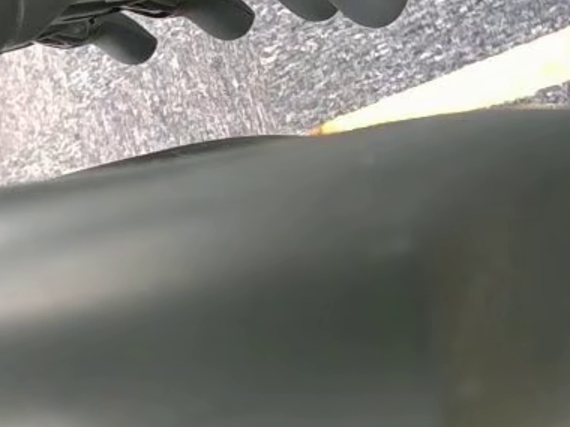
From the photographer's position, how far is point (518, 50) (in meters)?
0.66

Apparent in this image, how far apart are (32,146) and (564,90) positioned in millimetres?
1037

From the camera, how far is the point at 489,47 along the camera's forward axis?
0.68 m

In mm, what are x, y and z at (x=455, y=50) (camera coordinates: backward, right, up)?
(-701, 179, 175)

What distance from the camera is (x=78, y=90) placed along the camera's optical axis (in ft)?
3.81

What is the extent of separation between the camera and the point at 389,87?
2.490 feet

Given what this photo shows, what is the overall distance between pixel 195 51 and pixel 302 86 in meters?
0.21

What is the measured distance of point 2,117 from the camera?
4.512 feet

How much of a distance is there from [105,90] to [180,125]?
20.9cm

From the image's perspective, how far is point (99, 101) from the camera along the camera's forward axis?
111.9 cm

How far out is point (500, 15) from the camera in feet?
2.18

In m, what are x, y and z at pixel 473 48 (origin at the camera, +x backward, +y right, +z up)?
(-0.688, 0.193, 0.173)

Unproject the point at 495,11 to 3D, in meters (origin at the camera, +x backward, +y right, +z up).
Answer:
(-0.666, 0.210, 0.205)

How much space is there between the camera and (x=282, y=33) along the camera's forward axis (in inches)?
32.96

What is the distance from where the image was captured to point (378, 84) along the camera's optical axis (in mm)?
768
